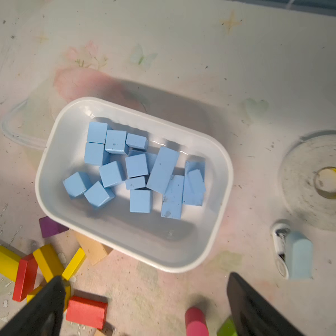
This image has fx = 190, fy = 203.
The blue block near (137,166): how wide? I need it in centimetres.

3.2 cm

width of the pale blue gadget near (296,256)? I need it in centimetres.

4.8 cm

